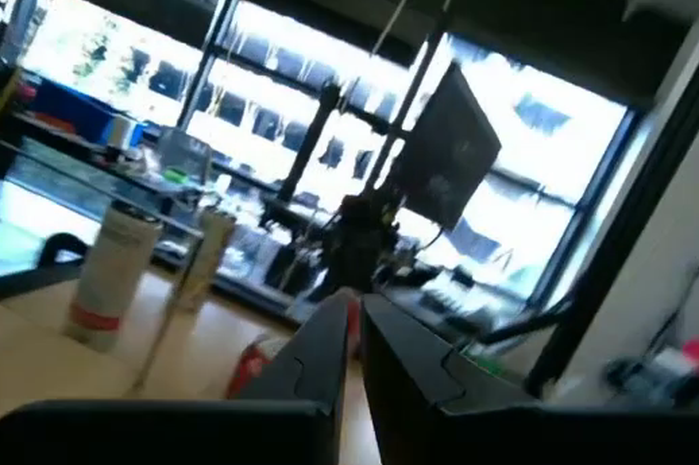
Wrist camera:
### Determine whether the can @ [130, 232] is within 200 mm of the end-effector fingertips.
No

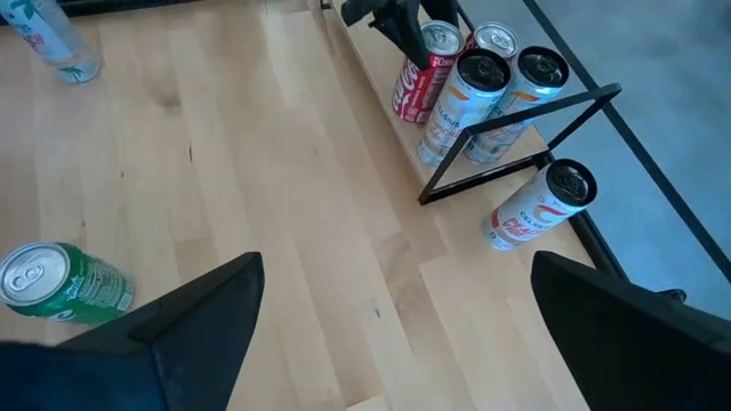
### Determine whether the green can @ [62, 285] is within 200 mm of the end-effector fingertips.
No

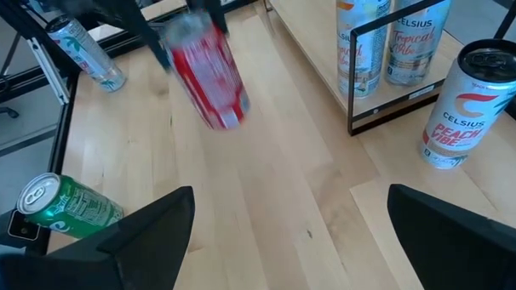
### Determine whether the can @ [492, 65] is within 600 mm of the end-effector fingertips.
Yes

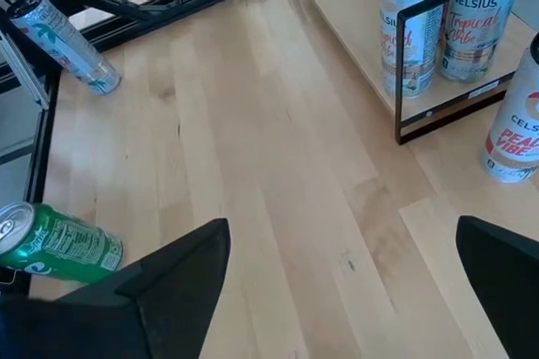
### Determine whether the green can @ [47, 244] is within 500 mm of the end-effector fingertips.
Yes

